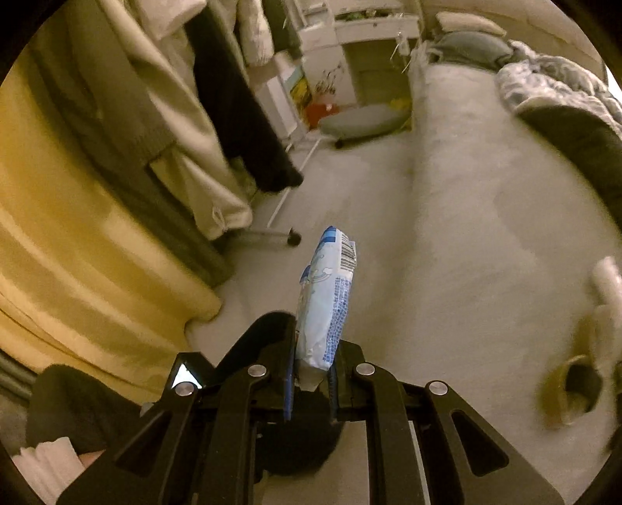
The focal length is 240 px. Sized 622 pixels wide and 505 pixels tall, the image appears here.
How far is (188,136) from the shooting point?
1.200ft

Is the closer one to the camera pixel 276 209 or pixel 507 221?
pixel 507 221

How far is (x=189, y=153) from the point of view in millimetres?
393

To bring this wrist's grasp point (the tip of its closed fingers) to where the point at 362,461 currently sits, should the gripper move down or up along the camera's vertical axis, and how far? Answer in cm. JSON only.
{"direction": "down", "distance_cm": 10.5}

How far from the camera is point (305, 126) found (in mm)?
1281

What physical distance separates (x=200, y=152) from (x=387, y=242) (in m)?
0.577

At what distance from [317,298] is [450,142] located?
0.338 metres

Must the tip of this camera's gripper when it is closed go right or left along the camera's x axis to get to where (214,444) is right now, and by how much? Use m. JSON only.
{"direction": "left", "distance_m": 0.025}

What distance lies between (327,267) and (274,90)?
125.4cm

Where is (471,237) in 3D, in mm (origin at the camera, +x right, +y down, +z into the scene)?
(146, -22, 181)

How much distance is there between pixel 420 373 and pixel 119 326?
674mm

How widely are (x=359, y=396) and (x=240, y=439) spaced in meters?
0.040

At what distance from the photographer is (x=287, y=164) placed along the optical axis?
20.26 inches

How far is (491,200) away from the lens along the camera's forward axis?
19.3 cm

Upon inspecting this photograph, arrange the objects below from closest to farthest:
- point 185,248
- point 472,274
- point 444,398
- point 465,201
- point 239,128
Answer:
point 444,398 < point 472,274 < point 465,201 < point 239,128 < point 185,248

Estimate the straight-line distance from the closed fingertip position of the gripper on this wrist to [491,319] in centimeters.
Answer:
13.1

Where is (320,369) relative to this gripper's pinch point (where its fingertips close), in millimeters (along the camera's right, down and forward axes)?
(2, 2, -50)

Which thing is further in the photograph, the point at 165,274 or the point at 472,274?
the point at 165,274

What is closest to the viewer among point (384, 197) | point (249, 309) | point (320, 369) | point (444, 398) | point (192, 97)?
point (444, 398)

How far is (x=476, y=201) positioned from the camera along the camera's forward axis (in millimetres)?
201

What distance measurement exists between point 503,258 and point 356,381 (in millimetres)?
176

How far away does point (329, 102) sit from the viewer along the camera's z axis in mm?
1316

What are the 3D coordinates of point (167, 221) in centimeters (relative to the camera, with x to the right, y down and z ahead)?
(-39.6, -11.0, 56.8)

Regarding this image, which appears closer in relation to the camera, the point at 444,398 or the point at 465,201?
the point at 444,398

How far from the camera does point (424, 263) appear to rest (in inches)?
8.04

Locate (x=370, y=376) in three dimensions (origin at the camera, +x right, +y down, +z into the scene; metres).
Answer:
(0.020, 0.039, 0.073)

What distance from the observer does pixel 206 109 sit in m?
0.395
